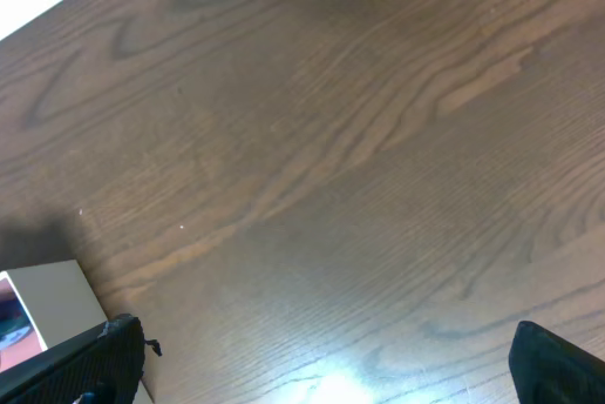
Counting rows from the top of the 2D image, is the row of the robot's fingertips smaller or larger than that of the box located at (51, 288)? larger
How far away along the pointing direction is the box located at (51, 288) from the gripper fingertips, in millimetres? about 241 millimetres
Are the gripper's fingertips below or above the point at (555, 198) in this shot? below
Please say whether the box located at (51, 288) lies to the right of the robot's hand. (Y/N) N
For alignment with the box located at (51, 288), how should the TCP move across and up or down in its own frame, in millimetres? 277 millimetres left and 160 millimetres down
